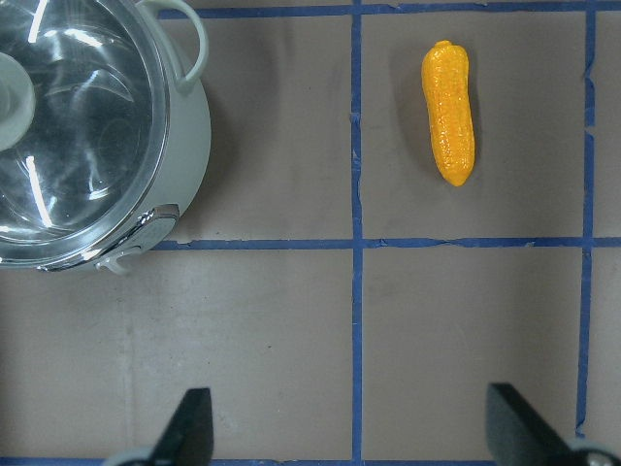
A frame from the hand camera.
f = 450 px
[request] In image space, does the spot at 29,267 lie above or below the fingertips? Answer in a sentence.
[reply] The spot at 29,267 appears above the fingertips in the shot.
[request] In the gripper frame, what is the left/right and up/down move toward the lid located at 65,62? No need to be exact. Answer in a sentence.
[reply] In the gripper's frame, pointing the fingers straight at the lid located at 65,62 calls for a shift of 8 inches to the left and 7 inches up.
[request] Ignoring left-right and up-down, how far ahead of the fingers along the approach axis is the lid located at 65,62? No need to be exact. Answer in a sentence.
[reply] The gripper's remaining advance to be level with the lid located at 65,62 is 8 inches.
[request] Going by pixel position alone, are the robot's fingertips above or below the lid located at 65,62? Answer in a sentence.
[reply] The robot's fingertips appear below the lid located at 65,62 in the image.
